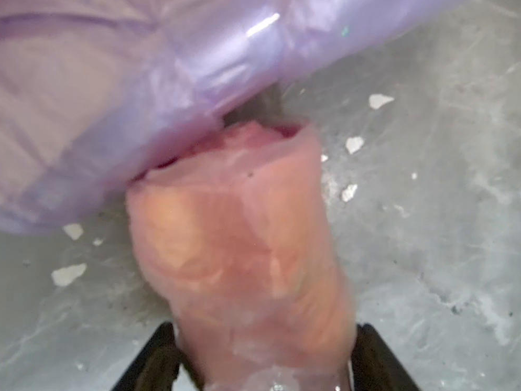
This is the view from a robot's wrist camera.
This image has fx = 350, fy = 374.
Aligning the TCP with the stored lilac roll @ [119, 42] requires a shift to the left.
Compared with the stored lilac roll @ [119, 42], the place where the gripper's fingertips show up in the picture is lower.
